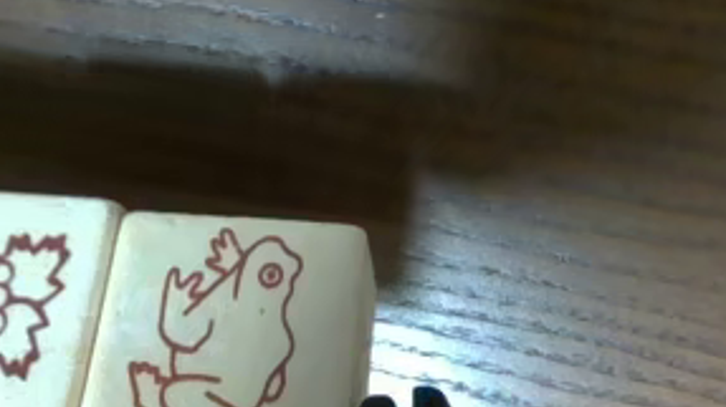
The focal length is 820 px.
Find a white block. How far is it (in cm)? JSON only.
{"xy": [233, 332], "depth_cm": 9.3}
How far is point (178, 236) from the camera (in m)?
0.097
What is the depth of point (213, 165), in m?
0.128
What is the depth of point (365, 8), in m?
0.119
